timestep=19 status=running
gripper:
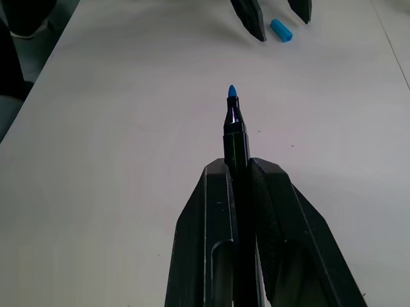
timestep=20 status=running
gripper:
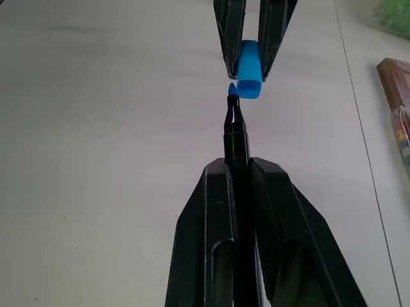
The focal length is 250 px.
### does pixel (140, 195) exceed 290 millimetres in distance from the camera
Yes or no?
No

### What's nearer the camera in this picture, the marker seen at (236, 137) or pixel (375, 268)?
marker seen at (236, 137)

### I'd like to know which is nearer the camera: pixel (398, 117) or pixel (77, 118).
pixel (77, 118)

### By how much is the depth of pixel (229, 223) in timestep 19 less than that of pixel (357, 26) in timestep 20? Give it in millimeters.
327

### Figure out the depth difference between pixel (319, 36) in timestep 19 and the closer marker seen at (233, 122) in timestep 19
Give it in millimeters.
225

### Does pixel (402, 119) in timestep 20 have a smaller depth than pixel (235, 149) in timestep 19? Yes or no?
No

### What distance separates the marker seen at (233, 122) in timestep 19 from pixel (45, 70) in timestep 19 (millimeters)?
262

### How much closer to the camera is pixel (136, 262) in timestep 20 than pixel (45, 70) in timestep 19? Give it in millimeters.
98

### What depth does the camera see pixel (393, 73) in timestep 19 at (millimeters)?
304

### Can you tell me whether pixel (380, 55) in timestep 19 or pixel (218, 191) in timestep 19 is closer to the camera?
pixel (218, 191) in timestep 19

